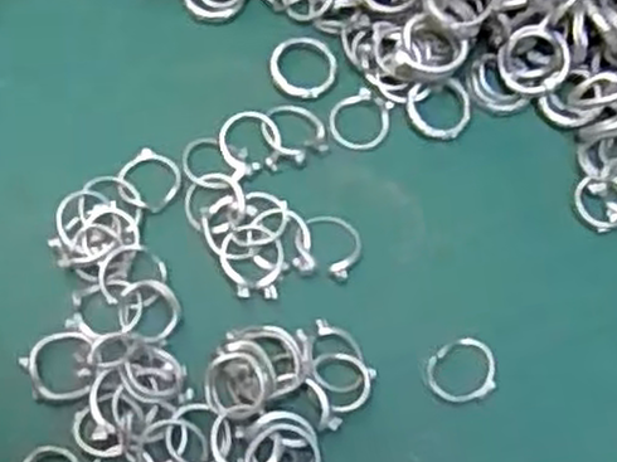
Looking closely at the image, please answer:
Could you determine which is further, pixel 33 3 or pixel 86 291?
pixel 33 3

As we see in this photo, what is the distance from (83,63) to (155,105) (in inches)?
1.29

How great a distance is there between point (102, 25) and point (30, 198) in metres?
0.08

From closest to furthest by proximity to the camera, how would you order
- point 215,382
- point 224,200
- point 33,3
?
point 215,382, point 224,200, point 33,3

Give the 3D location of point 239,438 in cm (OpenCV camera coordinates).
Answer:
(-2.1, 6.2, 28.7)

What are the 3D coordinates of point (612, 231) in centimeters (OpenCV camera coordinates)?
(10.2, 0.0, 33.2)

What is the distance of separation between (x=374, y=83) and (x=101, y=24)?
10.5 cm

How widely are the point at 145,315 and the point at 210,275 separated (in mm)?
25

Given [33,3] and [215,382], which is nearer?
[215,382]

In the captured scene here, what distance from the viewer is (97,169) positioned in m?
0.33

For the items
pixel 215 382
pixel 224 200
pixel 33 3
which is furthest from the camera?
pixel 33 3

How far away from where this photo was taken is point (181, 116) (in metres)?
0.34

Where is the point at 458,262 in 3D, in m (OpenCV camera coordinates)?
(0.050, 0.010, 0.325)

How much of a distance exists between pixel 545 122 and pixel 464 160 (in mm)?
33

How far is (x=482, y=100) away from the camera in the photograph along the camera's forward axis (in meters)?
0.35

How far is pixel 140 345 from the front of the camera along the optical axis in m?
0.30

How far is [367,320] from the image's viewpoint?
0.31 m

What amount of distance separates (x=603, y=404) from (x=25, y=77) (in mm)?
225

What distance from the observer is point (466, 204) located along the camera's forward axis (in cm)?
33.4

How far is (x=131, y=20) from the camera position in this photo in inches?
13.98

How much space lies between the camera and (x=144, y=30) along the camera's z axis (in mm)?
353

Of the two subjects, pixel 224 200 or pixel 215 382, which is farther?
pixel 224 200

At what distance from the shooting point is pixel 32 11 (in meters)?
0.36
